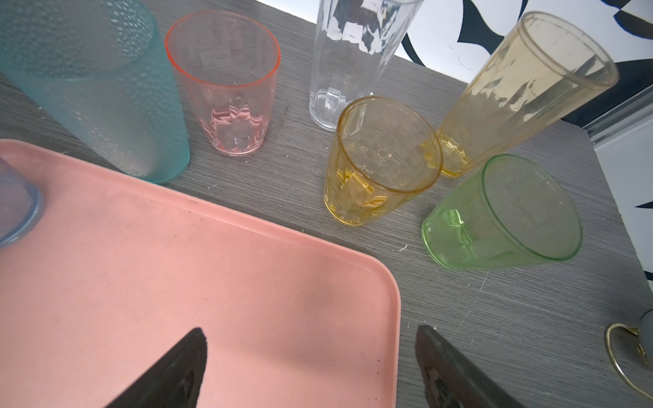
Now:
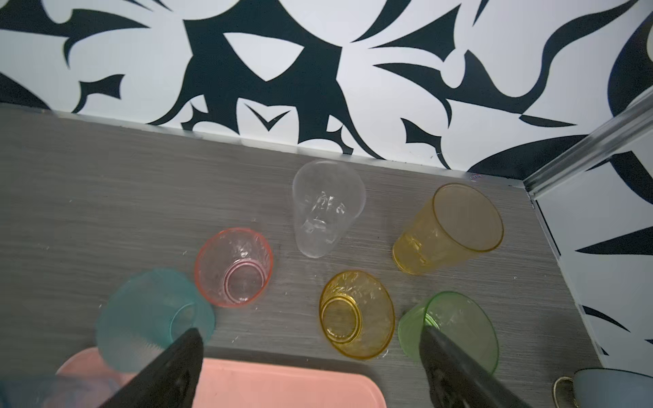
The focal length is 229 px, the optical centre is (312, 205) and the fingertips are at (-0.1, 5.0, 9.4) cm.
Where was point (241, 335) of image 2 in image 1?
[221, 184]
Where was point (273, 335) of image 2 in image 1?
[263, 193]
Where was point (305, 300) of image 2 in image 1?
[310, 169]
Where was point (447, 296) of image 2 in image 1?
[509, 158]
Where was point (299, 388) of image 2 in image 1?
[288, 254]
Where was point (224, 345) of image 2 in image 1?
[196, 189]
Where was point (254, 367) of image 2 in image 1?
[232, 216]
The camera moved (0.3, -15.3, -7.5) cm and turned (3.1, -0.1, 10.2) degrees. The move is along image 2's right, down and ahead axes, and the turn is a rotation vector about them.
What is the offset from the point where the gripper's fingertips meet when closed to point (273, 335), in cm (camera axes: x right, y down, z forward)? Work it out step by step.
Match in image 1: (263, 193)
Lens distortion: small, but non-square pixels can throw off triangulation
Depth by eye ~ 30.8 cm
Right of the camera ~ -5.3 cm
Down from the camera ~ 16.4 cm
Offset = (right, down, depth) - fingertips = (-5.3, 16.4, 30.8) - (-0.1, 5.0, 9.4) = (-5.2, 11.4, 21.4) cm
Is that point where the fingertips would close? no
